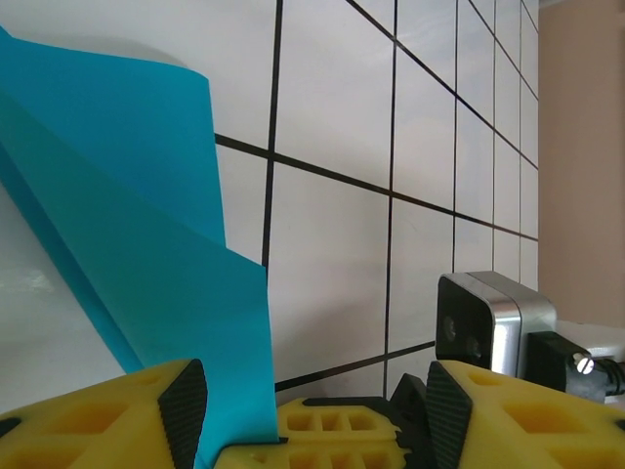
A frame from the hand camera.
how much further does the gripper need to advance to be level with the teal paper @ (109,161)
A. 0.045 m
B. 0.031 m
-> A
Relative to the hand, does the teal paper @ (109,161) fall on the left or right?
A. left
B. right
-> A
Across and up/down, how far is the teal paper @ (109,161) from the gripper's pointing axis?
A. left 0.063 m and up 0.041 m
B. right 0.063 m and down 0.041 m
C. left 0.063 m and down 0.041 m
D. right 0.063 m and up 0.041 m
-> A
